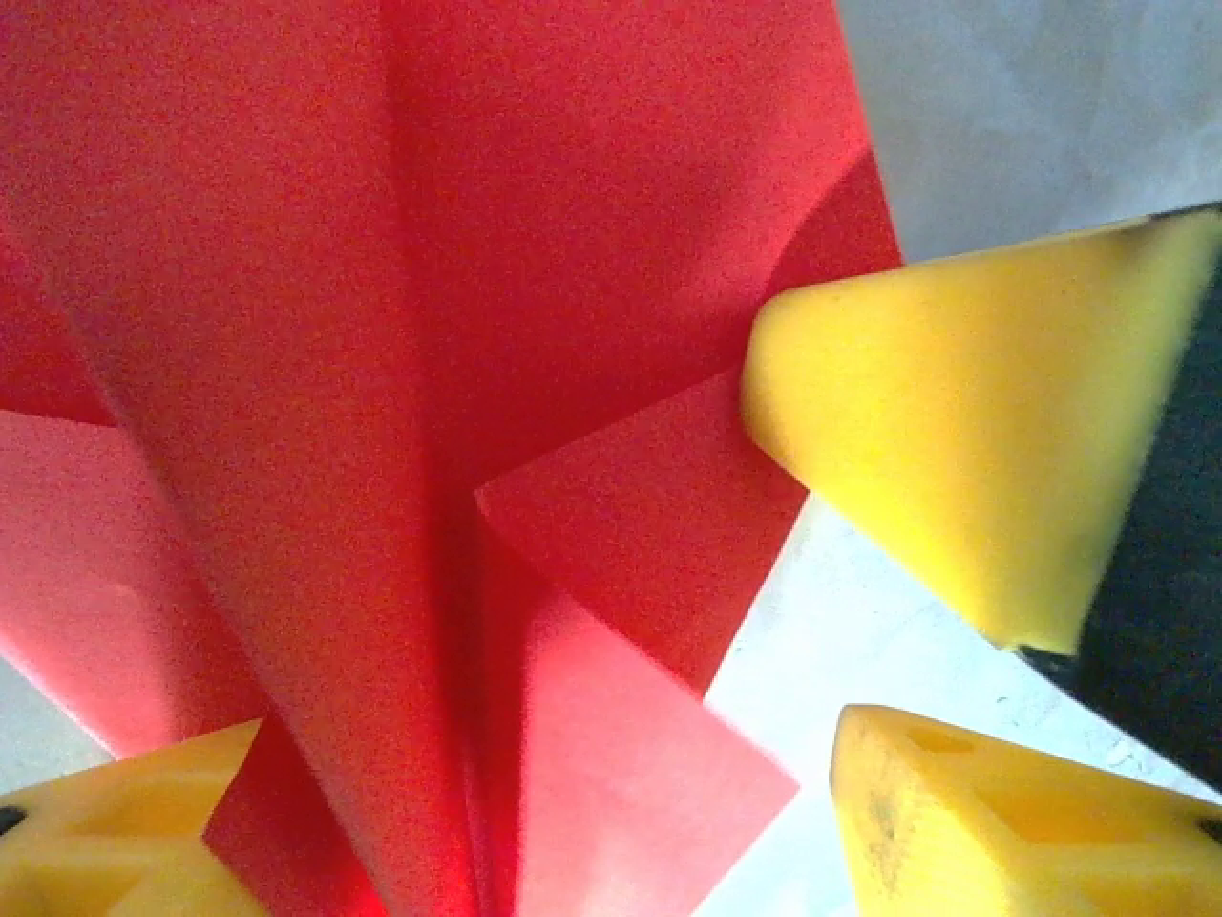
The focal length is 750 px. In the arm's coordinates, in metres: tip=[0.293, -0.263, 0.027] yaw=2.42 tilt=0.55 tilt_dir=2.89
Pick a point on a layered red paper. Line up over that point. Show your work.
Layered red paper: pixel (409, 277)
Spot straight below the gripper: (578, 711)
Gap right in the image ≈ -0.018 m
Gap up in the image ≈ 0.056 m
Image right, in the arm's axes = (cos(yaw), sin(yaw)) = (cos(2.42), sin(2.42)) = (-0.751, 0.661)
Image up, in the arm's axes = (-sin(yaw), cos(yaw)) = (-0.661, -0.751)
Move = gap right × image right + gap up × image up = -0.018 × (-0.751, 0.661) + 0.056 × (-0.661, -0.751) = (-0.023, -0.054) m
New position = tip + move = (0.293, -0.263) + (-0.023, -0.054) = (0.270, -0.317) m
Length of the move = √((-0.023)² + (-0.054)²) = 0.059 m
Lined up to begin with (within 0.02 m)? 0.059 ≥ 0.02, so no
